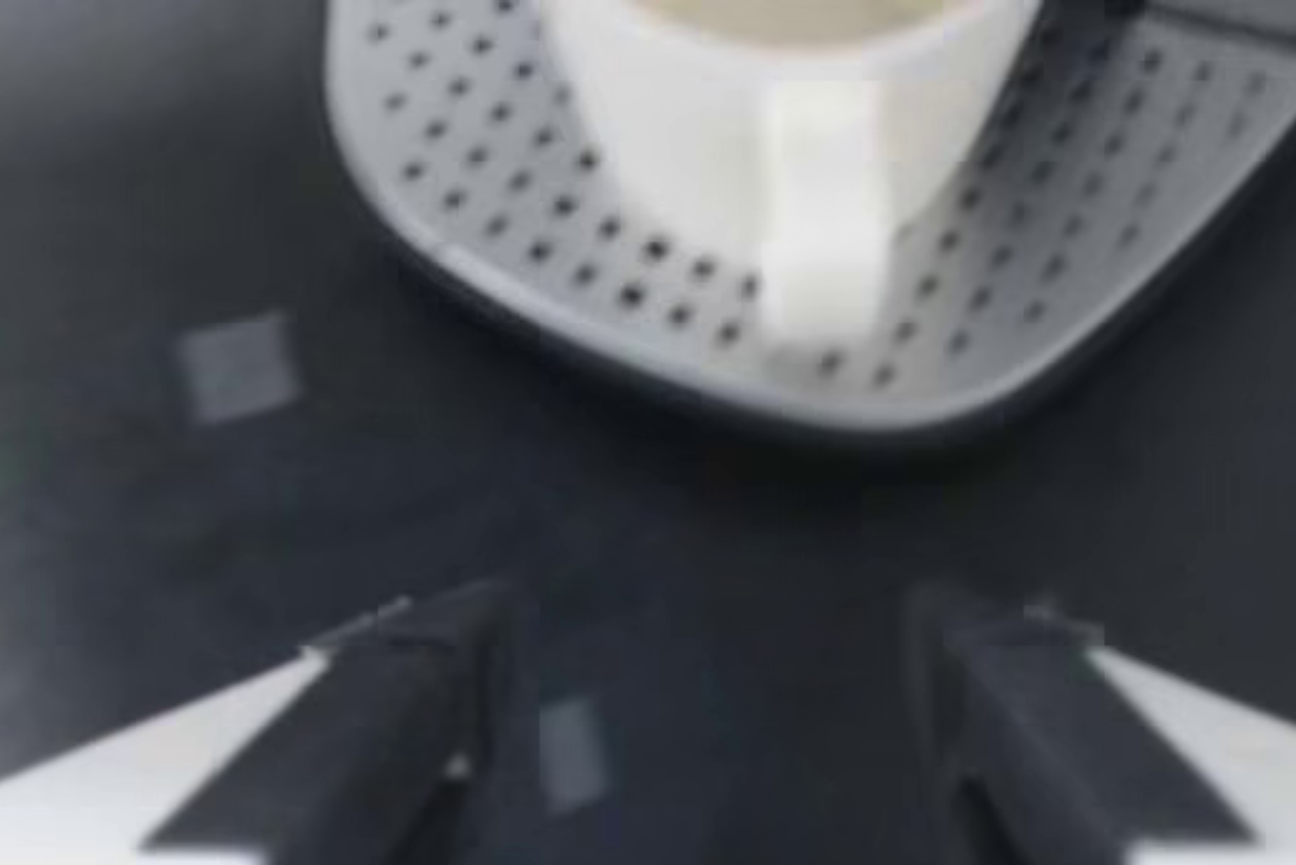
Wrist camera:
need width of the handle at [828, 233]
In centimeters, please. Probably around 1.5 cm.
